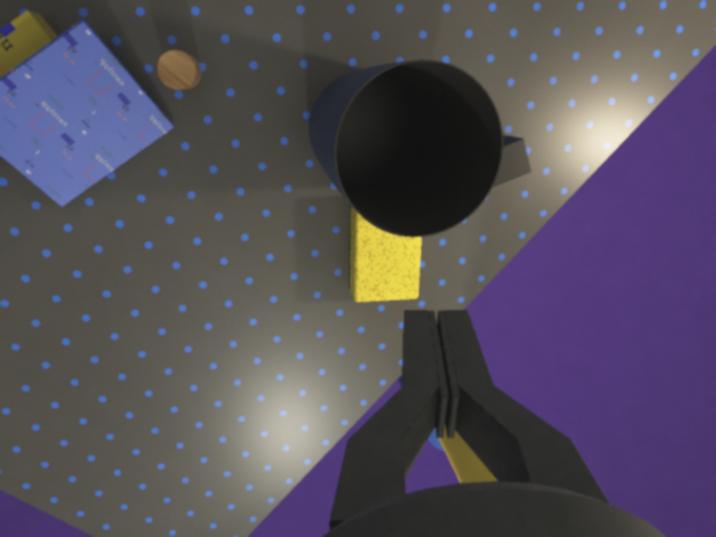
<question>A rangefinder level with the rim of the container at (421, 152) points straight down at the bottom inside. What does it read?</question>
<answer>approx. 7.8 in</answer>
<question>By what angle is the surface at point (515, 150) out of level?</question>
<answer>approx. 1 degree</answer>
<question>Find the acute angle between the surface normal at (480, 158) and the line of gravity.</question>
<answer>approx. 90 degrees</answer>
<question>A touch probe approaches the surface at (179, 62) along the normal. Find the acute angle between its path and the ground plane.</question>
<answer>approx. 90 degrees</answer>
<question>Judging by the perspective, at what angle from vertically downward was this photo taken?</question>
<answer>approx. 21 degrees</answer>
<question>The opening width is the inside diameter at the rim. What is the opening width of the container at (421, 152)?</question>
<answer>approx. 4.9 in</answer>
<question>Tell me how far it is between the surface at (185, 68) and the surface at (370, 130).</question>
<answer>approx. 7.8 in</answer>
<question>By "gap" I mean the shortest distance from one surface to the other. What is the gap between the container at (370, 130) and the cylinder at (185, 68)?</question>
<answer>approx. 4.3 in</answer>
